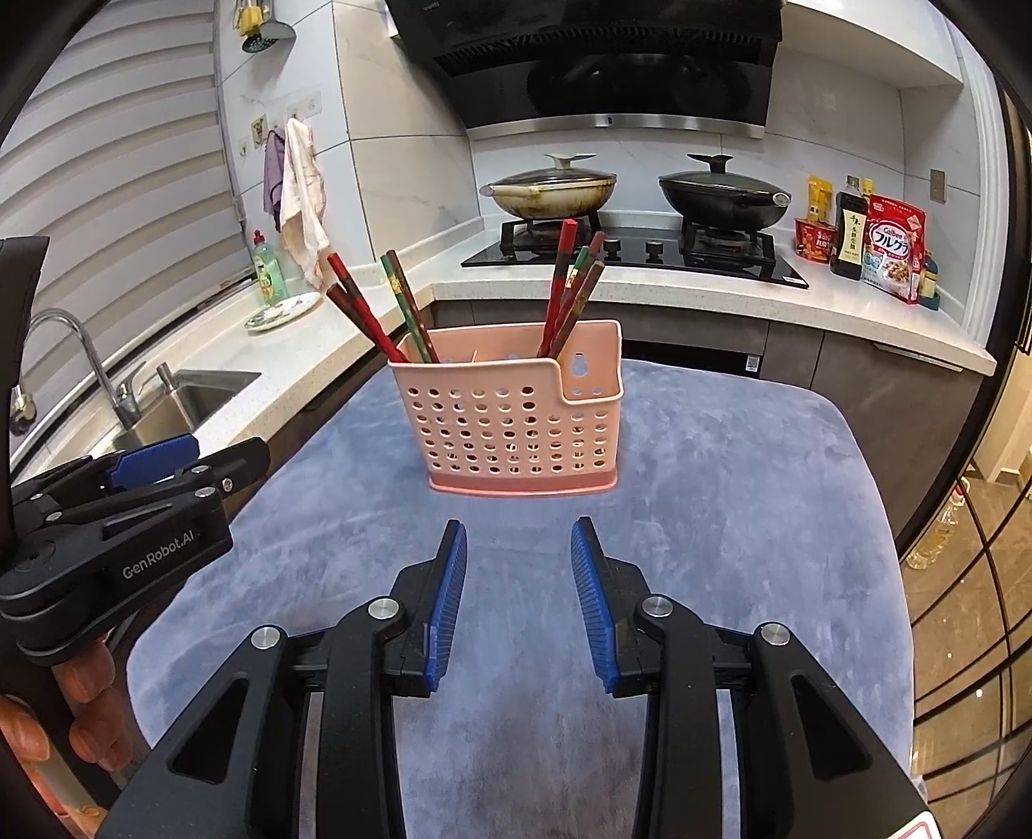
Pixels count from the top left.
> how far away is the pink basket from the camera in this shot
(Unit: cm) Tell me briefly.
I'd estimate 32.6 centimeters.
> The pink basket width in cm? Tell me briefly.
Around 17.8 centimeters across.
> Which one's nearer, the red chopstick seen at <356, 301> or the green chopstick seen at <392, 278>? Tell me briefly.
The red chopstick.
